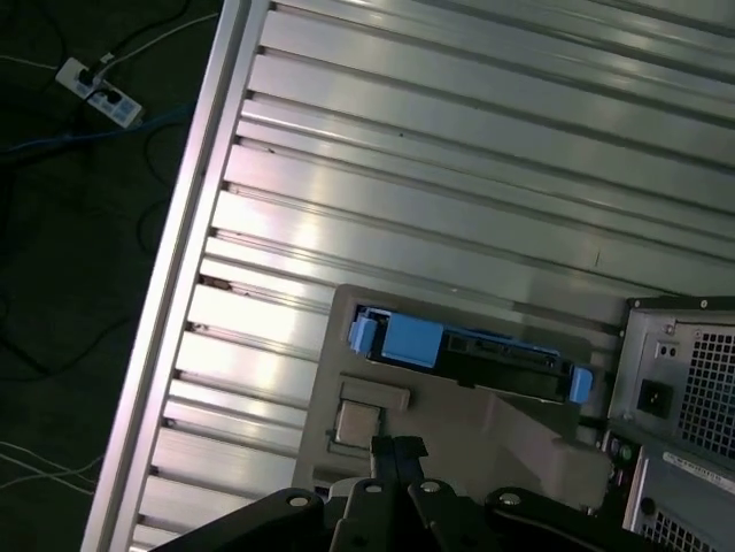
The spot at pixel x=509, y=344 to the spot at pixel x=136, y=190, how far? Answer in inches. 47.9 in
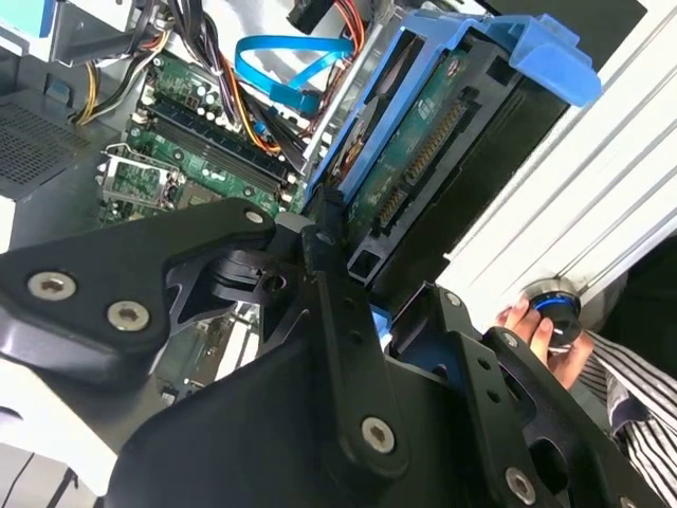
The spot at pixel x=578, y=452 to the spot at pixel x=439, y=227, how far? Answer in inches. 2.5 in
